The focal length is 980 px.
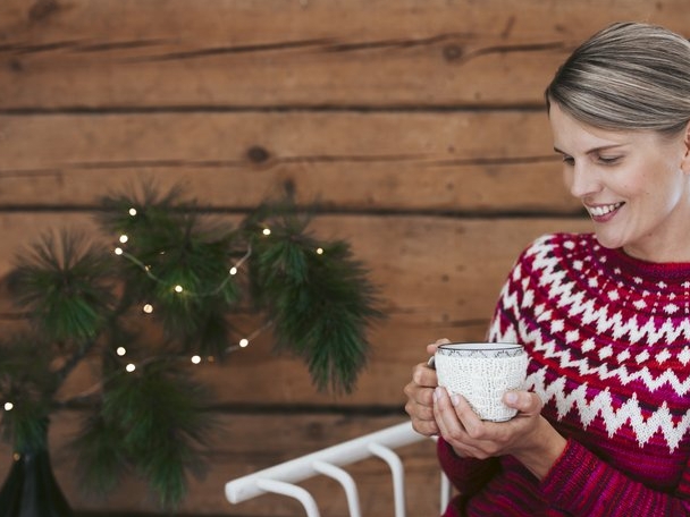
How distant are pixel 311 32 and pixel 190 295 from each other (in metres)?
0.59

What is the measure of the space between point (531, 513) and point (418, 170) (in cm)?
71

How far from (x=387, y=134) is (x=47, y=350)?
67cm

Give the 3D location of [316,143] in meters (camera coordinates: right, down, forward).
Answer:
(-0.05, -0.20, 1.71)

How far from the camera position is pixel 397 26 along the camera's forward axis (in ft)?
5.53

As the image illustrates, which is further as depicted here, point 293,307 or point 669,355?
point 293,307

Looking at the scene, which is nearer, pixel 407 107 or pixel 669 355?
pixel 669 355

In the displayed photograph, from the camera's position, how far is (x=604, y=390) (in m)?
1.10

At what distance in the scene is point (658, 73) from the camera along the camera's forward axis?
1052 millimetres

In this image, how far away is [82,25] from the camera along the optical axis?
5.70 ft

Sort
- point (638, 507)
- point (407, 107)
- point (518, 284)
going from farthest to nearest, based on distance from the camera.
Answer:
point (407, 107), point (518, 284), point (638, 507)

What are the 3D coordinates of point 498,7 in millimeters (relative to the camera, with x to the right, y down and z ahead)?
(262, -428, 1663)

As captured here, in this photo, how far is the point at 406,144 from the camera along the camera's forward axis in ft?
5.57

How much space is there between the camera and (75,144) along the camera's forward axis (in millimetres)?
1755

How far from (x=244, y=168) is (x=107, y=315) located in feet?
1.41

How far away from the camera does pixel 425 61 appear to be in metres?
1.68

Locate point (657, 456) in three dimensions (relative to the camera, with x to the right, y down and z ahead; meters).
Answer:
(0.34, 0.21, 1.06)

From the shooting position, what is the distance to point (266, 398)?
1761 millimetres

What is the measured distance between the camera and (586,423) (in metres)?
1.11

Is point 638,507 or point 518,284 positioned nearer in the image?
point 638,507

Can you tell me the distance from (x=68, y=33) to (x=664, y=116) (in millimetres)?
1107

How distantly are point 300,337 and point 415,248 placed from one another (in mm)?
422

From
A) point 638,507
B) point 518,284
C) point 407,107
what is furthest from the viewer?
point 407,107
